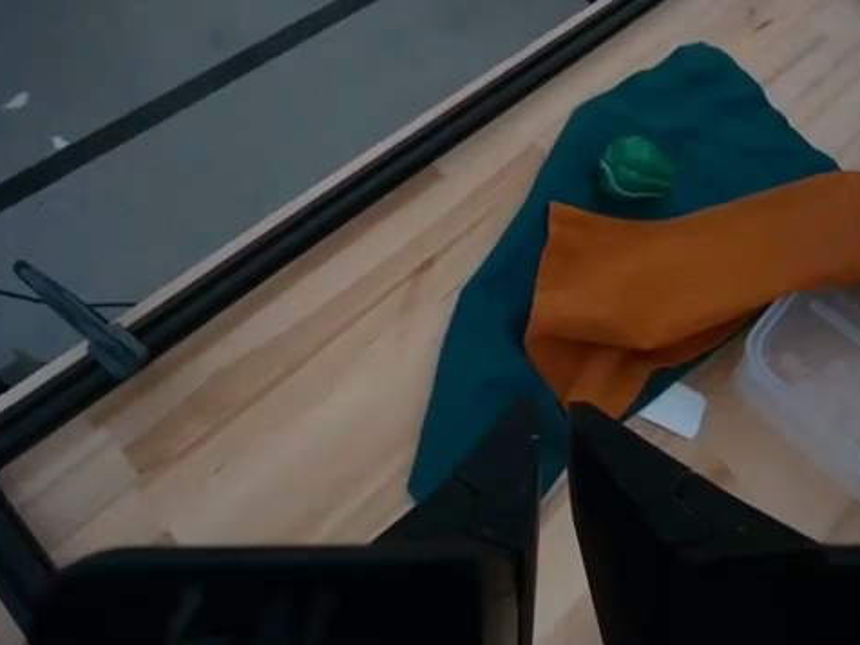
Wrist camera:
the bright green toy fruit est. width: 5.5cm
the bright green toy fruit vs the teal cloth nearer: The bright green toy fruit
